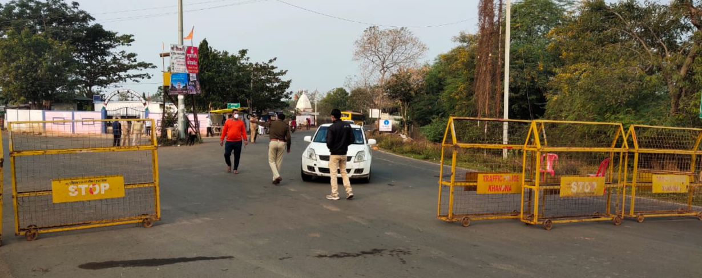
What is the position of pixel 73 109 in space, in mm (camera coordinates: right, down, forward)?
(-29670, -3141, 51531)

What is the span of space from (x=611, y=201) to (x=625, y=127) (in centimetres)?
827

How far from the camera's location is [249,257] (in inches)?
212

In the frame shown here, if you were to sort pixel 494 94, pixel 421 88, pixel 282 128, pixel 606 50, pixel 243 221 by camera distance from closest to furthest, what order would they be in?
pixel 243 221 → pixel 282 128 → pixel 606 50 → pixel 494 94 → pixel 421 88

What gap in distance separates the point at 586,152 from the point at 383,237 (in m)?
4.23

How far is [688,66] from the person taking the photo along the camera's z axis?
52.2 feet

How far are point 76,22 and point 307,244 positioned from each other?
6032 centimetres

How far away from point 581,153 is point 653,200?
3256mm

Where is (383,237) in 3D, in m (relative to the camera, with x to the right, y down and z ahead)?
(0.43, 1.32, 6.42)

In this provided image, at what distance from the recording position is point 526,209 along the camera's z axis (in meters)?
8.32

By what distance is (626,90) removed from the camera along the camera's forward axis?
17047 mm

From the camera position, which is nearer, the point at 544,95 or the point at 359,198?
the point at 359,198

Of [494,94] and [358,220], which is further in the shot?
[494,94]

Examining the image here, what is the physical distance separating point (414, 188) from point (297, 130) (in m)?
48.1

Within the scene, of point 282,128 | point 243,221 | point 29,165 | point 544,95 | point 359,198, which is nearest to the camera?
point 243,221

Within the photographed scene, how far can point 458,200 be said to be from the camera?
383 inches

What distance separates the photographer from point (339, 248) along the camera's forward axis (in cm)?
586

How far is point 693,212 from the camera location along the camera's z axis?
27.9 ft

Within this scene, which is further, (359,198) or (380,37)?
(380,37)

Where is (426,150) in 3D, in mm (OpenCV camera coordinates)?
(3484, 513, 22219)

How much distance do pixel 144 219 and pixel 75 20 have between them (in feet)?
192

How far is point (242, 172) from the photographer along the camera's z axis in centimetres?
1321

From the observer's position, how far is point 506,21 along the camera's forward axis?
65.5ft
